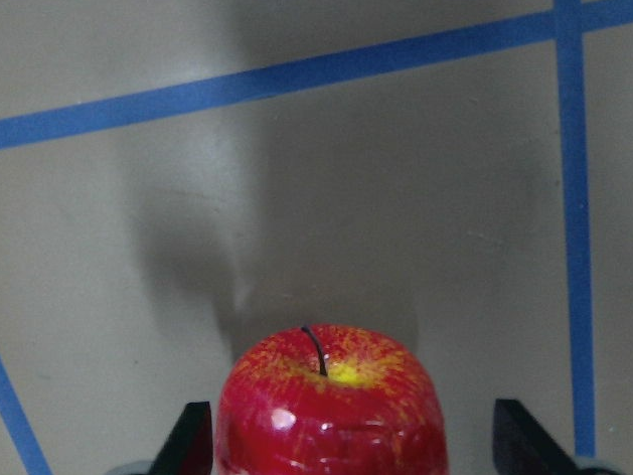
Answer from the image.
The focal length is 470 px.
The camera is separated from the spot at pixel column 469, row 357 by 19 centimetres.
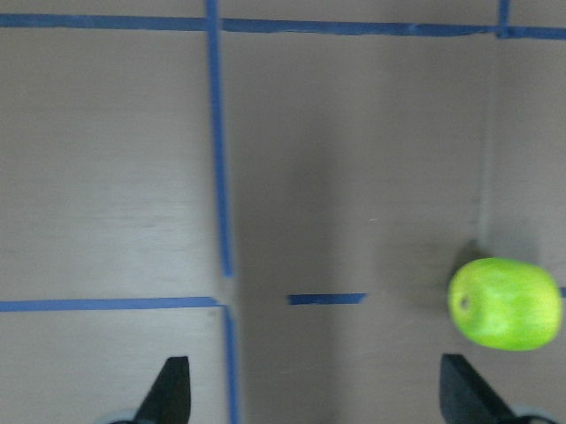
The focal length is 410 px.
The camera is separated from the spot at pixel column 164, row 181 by 35 centimetres.
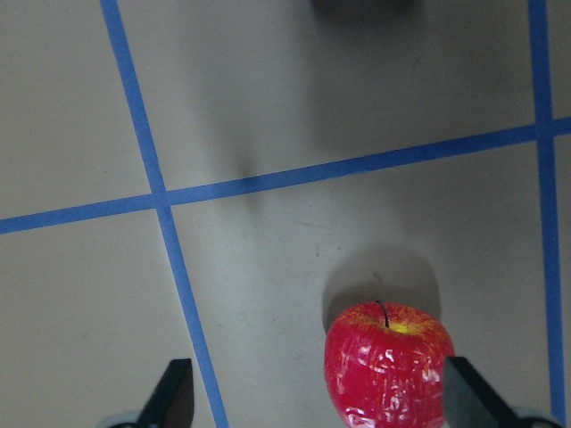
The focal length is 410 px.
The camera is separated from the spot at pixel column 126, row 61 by 24 centimetres.
